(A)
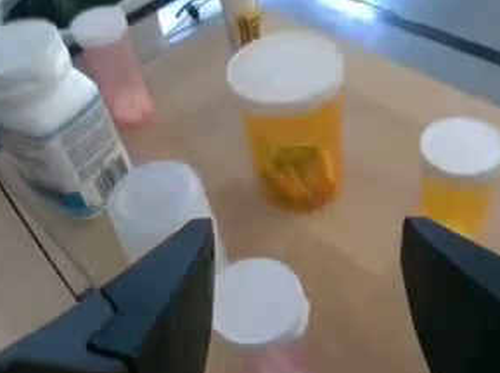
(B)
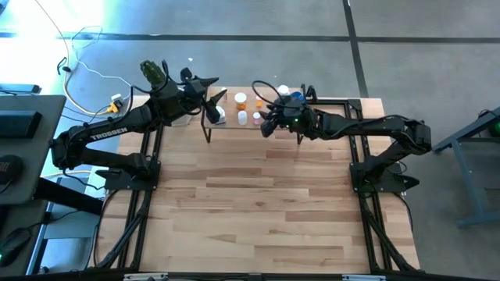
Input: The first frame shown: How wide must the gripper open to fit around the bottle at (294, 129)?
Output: approximately 40 mm
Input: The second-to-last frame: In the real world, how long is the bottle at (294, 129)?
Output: approximately 77 mm
